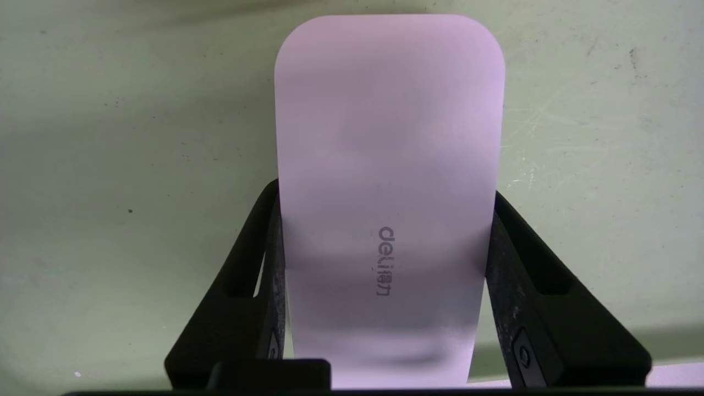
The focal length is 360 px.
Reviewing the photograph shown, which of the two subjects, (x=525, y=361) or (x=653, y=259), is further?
(x=653, y=259)

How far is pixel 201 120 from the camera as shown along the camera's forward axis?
4.78 inches

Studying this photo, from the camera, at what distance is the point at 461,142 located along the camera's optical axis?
10.0 centimetres

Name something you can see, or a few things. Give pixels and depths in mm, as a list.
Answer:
- flat white case [388, 164]: 103 mm

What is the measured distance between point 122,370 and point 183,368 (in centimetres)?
12.5

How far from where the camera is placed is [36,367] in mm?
160

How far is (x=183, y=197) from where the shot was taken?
13.1 centimetres

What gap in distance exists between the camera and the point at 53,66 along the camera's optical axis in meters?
0.117

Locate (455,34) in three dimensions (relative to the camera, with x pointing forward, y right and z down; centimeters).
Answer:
(9.3, 2.7, -4.4)

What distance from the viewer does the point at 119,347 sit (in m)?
0.155

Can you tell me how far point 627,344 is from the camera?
0.233ft

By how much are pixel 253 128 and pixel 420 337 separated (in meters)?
0.091

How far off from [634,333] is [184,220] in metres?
0.185

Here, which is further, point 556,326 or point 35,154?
point 35,154

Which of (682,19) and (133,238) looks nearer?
(682,19)

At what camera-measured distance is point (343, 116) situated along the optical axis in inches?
3.93

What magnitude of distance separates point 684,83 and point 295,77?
12.3 cm

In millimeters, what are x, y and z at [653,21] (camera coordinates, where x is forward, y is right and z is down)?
(107, 92, -55)
